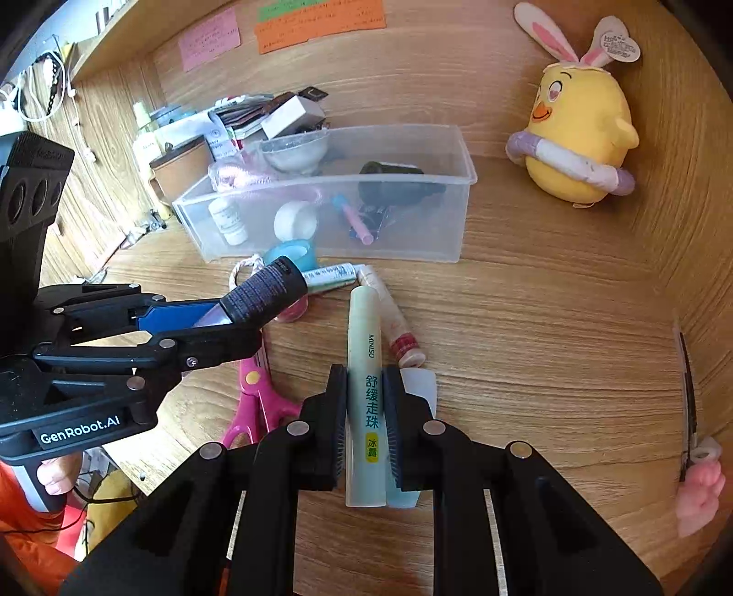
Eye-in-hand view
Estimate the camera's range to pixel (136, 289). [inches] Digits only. 5.1
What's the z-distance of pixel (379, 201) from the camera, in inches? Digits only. 7.2
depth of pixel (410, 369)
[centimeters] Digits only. 13.6
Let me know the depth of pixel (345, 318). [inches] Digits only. 7.5
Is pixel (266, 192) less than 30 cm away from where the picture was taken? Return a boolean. True
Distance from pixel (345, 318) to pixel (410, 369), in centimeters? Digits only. 6.9
